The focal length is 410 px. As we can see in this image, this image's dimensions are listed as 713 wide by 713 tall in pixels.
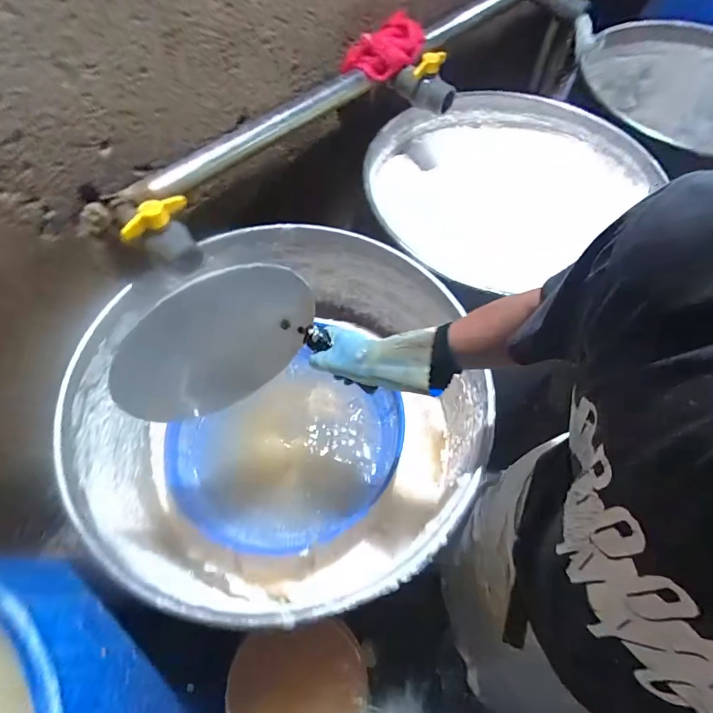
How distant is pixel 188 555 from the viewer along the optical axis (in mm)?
902

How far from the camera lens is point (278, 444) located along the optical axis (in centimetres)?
103.7

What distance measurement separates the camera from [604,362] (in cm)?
28.1

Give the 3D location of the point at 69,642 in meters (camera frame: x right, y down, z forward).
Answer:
(-0.397, 0.396, 0.569)

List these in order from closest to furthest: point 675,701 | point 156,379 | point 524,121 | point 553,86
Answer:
point 675,701, point 156,379, point 524,121, point 553,86

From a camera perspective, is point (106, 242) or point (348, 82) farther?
point (348, 82)

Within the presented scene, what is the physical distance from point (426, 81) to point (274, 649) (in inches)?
54.22

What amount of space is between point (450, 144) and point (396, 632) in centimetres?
155.1

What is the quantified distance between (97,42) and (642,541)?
96.1cm

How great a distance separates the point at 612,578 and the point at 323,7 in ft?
3.90

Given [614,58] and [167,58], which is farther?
[614,58]

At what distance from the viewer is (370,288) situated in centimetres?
109.2

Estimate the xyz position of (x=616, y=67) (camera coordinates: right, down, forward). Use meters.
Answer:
(0.992, -1.104, 1.570)

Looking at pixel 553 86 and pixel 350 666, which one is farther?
pixel 553 86

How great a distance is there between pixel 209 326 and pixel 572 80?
166.5 cm

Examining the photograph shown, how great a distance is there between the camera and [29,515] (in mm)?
1080

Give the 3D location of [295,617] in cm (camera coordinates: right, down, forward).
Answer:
(-8.8, 37.5, 59.0)

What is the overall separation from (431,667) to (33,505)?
46.65 inches

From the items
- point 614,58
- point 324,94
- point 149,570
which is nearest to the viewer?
point 149,570

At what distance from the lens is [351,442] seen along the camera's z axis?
1.03m

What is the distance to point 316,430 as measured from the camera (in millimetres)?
1053

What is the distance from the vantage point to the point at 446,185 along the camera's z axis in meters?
1.49

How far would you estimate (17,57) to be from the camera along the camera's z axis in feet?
2.00
